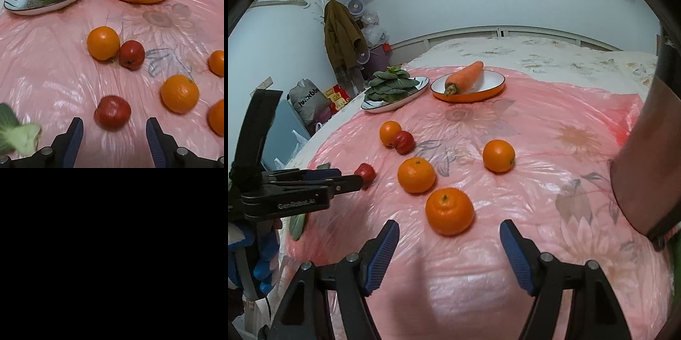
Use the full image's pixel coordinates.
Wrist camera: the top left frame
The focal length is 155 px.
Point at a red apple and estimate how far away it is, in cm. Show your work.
Pixel: (112, 112)
Opposite edges: (105, 129), (120, 97)
Apparent size = sqrt((120 - 105)^2 + (129 - 97)^2) = 35 px
Physical size ≈ 3.3 cm
Depth = focal length * physical size / apparent size = 155 * 3.3 / 35 = 14.6 cm
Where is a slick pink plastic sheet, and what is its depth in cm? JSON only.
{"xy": [37, 67], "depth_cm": 16.6}
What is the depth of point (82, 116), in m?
0.146
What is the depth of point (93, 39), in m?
0.168
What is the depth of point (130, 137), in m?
0.142
